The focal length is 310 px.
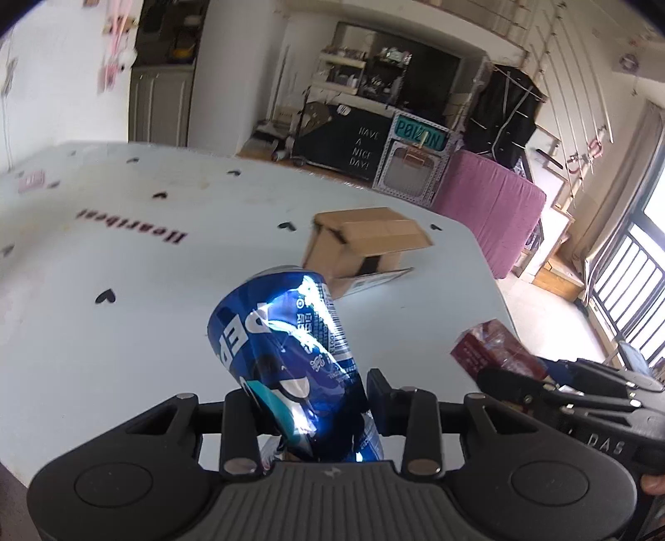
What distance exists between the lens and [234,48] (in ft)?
4.828

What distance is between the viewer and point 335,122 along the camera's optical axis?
6.076 ft

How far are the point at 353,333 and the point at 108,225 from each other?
1.255 feet

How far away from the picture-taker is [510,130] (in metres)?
1.516

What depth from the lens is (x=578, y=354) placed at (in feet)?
5.690

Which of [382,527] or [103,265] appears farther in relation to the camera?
[103,265]

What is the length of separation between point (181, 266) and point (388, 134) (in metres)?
1.885

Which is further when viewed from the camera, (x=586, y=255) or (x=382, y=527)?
(x=586, y=255)

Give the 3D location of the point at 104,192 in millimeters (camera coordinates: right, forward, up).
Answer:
(-410, 424, 201)

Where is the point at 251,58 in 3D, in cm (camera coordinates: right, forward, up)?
(-52.6, 153.0, 162.7)

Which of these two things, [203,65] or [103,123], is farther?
[203,65]

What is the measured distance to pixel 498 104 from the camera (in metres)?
1.432

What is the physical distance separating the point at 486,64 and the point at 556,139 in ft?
2.332

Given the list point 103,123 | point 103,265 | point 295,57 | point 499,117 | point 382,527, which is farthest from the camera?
point 295,57

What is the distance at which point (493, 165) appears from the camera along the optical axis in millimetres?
1615

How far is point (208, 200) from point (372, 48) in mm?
2165

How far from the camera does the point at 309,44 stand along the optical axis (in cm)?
174.5

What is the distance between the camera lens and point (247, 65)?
61.47 inches

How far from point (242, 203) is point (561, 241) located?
2.821 meters

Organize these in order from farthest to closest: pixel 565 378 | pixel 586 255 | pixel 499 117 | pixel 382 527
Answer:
pixel 586 255
pixel 499 117
pixel 565 378
pixel 382 527

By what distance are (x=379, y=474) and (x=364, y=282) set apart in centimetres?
30.9

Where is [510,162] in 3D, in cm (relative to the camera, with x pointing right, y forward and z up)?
(118.8, 165.9, 94.3)

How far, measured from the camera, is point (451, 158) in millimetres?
1719
